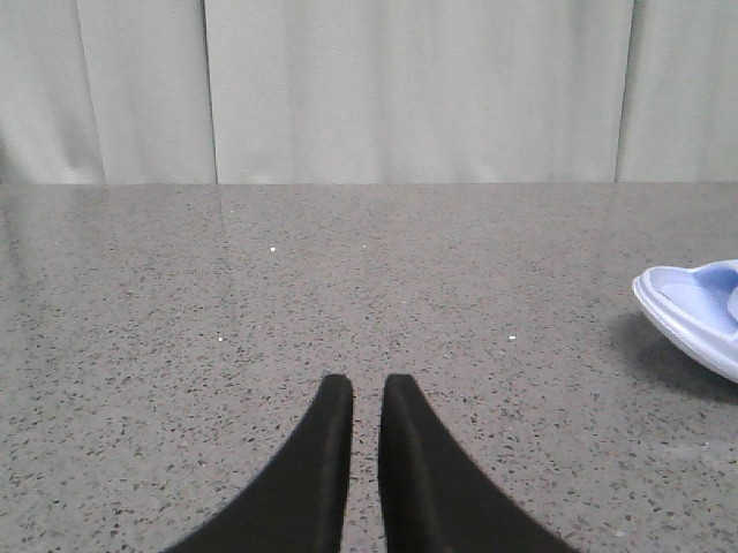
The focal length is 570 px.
depth at the spot at pixel (671, 490): 22.1 centimetres
depth at the spot at pixel (615, 354): 30.9 centimetres
depth at the spot at pixel (411, 55): 58.7 centimetres
